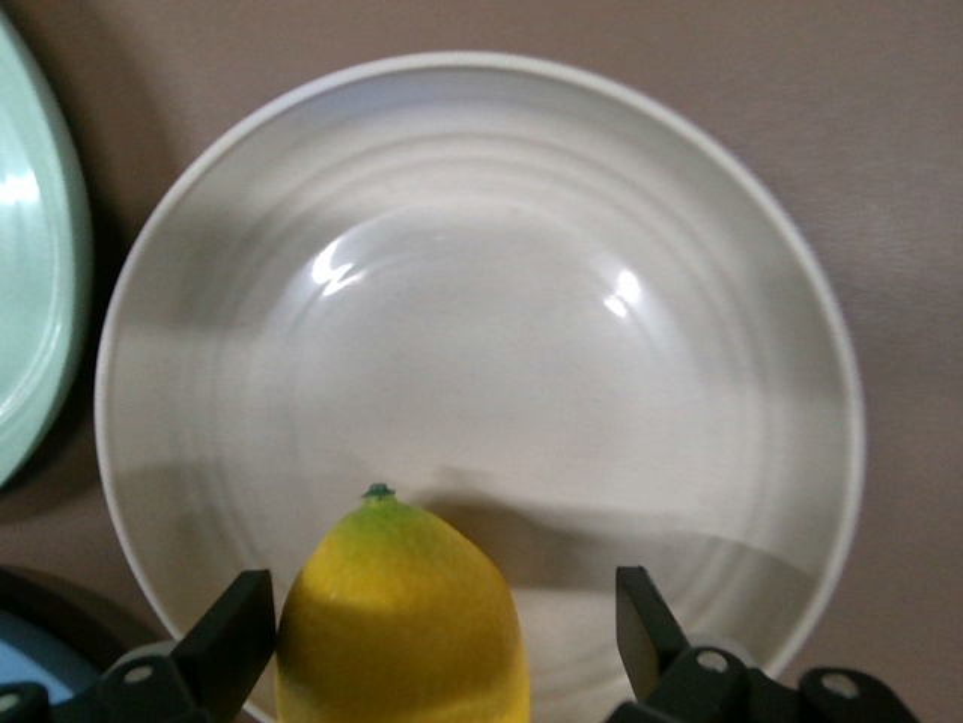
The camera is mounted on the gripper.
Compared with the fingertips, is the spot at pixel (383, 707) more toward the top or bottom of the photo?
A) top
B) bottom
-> B
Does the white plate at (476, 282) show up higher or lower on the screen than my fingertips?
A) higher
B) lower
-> A
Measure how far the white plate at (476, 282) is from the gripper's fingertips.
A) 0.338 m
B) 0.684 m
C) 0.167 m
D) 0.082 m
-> D
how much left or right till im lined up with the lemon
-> Left by 0.008 m
